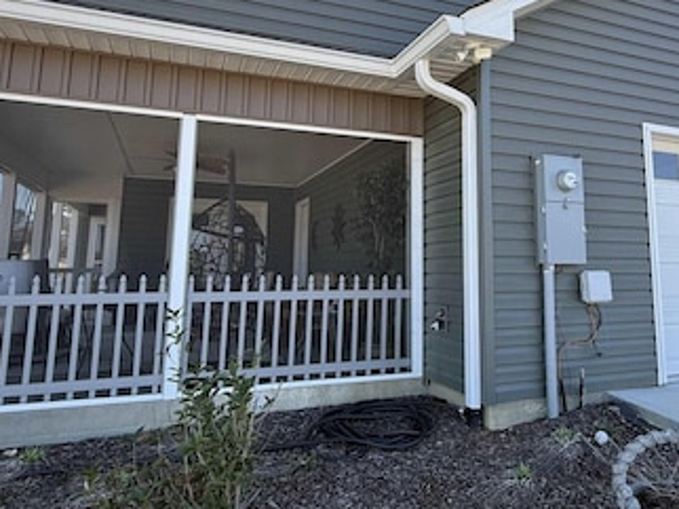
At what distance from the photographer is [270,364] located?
4.81m

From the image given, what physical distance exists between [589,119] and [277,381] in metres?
3.25

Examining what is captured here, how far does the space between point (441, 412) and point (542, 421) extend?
0.74 meters

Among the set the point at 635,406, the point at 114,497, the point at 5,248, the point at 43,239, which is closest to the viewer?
the point at 114,497

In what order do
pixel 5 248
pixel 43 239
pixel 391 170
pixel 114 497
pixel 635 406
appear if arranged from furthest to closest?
1. pixel 43 239
2. pixel 5 248
3. pixel 391 170
4. pixel 635 406
5. pixel 114 497

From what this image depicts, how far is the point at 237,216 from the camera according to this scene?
24.8 ft

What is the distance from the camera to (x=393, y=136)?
491 centimetres

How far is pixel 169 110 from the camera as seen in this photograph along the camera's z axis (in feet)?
14.4

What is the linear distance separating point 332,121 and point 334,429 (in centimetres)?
237

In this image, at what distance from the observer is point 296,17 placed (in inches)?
189

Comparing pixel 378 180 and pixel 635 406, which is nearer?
pixel 635 406

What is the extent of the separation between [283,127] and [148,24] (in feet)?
4.14

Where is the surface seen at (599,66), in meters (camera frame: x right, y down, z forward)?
(2.22, -1.59, 4.45)

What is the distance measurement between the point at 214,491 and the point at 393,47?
151 inches

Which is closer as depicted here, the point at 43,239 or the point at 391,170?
the point at 391,170

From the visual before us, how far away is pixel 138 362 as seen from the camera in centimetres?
434

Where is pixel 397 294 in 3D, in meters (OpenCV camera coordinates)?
(0.53, 0.32, 4.91)

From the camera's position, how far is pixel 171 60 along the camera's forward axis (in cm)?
425

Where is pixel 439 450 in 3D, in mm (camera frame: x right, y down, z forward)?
(672, 1235, 3778)

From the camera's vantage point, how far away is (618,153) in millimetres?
4506

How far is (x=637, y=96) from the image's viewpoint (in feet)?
15.0

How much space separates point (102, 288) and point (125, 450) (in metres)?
1.09

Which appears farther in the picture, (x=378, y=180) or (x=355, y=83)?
(x=378, y=180)
